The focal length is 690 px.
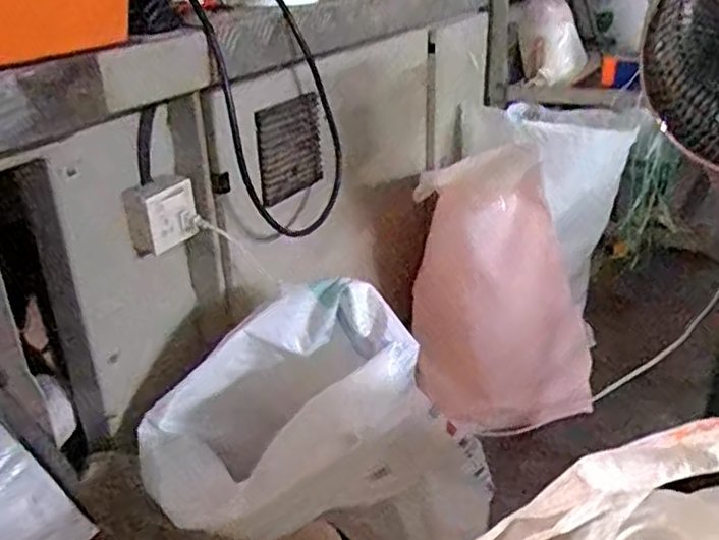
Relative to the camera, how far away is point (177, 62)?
0.87 metres

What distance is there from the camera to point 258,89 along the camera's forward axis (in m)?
1.00

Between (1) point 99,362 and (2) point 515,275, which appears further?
(2) point 515,275

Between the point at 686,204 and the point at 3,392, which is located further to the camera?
the point at 686,204

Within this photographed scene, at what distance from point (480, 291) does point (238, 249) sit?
0.47m

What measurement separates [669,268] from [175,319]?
3.888 ft

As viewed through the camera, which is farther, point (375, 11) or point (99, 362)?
point (375, 11)

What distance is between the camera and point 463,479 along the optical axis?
3.462 feet

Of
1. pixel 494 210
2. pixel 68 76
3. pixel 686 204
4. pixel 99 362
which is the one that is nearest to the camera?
pixel 68 76

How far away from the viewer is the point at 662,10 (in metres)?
0.76

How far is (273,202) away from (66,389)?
44.7cm

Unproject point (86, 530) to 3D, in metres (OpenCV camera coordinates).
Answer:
(-0.367, 0.349, 0.928)

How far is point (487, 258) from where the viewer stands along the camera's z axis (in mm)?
1235

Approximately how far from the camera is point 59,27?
2.782 feet

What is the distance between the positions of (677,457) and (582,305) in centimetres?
129.2

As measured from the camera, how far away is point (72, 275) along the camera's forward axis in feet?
3.22

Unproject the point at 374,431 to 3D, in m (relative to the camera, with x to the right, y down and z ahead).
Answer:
(0.018, 0.201, 0.863)

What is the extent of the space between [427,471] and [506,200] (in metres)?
0.46

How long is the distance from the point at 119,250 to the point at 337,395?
392mm

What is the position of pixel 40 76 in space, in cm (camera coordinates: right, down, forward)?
(-33.3, -20.1, 72.2)

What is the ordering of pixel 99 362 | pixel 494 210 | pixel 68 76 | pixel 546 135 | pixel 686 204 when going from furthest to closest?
pixel 686 204 → pixel 546 135 → pixel 494 210 → pixel 99 362 → pixel 68 76

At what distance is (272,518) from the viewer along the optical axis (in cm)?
87.7

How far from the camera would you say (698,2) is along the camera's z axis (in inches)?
29.52
